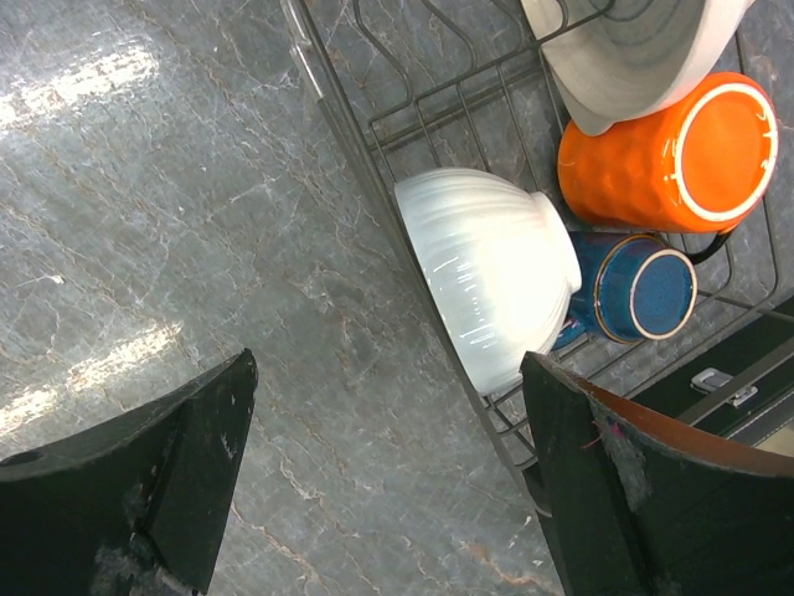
If the gripper pushed the orange cup at (x=682, y=168) sideways away from itself, which way would the orange cup at (x=682, y=168) slide, right or left, from the camera's view? Right.
If you convert top-origin pixel y to y-up coordinates using y' = height - y, which has the smaller y', the orange cup at (x=682, y=168) or the dark blue mug at (x=638, y=292)? The dark blue mug.
If the gripper visits the dark blue mug at (x=638, y=292) and then comes home, is the homeward part of the trip rightward as seen from the wrist camera? No.
From the middle of the image, which direction, right or left, should a sideways sweep go so that it reaches the border having never met the orange cup at (x=682, y=168)? Left.
